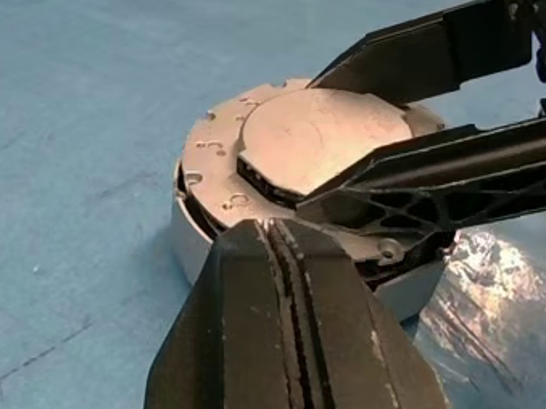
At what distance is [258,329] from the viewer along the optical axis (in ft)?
0.231

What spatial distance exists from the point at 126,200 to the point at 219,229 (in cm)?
7.4

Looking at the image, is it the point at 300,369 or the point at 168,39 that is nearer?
the point at 300,369

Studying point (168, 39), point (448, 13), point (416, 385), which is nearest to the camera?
point (416, 385)

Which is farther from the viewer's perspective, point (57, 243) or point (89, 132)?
point (89, 132)

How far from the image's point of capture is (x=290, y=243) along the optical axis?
0.088 m

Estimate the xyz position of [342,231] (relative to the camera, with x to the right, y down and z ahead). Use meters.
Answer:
(0.019, 0.008, 0.180)

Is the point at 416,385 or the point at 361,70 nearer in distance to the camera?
the point at 416,385

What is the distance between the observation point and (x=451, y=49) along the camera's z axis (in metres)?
0.210

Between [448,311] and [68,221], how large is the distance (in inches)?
5.42

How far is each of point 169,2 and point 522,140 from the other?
314 millimetres

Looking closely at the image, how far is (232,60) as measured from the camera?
0.356 m

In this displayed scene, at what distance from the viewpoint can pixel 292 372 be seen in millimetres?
69

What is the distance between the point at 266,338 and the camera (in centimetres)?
6.9

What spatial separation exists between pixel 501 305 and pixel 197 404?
18.1cm

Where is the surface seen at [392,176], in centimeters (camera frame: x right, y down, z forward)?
(3.0, -0.7, 16.5)

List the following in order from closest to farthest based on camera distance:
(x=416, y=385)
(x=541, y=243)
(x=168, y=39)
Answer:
(x=416, y=385) < (x=541, y=243) < (x=168, y=39)

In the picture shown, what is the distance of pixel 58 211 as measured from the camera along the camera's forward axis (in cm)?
23.5

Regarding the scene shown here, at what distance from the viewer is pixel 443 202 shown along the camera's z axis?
0.533 feet

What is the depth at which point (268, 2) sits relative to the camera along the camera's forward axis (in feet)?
1.423

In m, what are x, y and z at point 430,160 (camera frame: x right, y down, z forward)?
(0.039, -0.011, 0.163)

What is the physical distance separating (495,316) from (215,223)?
0.102 metres
